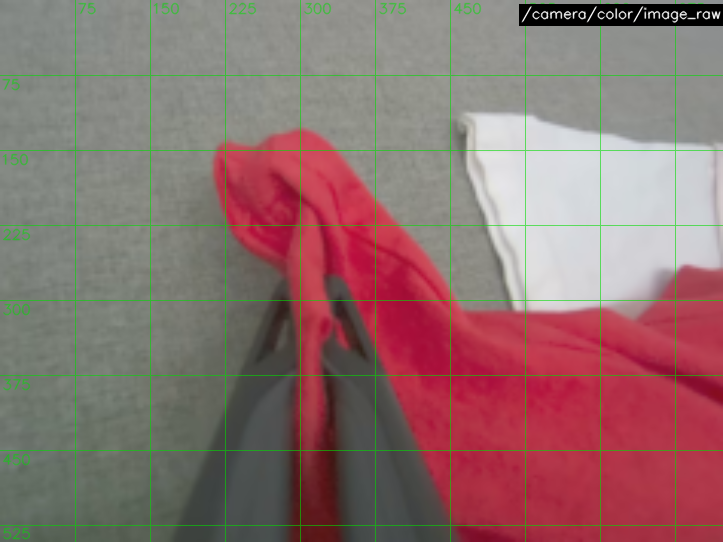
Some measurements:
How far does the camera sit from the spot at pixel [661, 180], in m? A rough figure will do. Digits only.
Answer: 0.18
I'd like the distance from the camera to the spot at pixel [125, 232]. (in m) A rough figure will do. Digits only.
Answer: 0.11
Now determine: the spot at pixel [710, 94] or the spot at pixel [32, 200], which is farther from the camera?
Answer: spot at pixel [710, 94]
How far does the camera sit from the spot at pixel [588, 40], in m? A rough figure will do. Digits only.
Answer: 0.21
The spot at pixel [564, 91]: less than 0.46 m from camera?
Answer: yep
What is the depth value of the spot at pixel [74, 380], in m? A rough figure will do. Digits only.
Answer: 0.10
